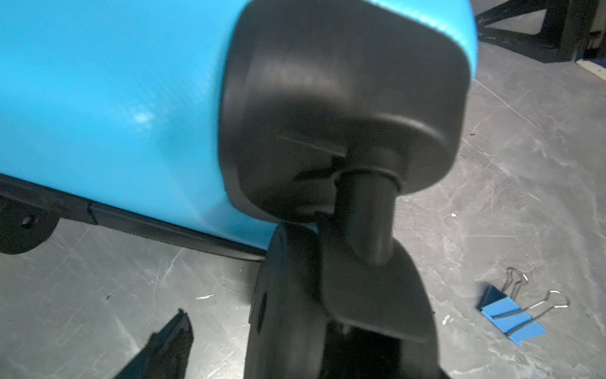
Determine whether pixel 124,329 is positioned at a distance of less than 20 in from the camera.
Yes
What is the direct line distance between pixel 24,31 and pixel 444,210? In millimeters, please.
~359 mm
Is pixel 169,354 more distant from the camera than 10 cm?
No
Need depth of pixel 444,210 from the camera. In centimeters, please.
~31.1 cm
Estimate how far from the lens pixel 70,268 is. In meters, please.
~0.218 m
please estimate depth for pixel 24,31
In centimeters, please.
~5.8 cm
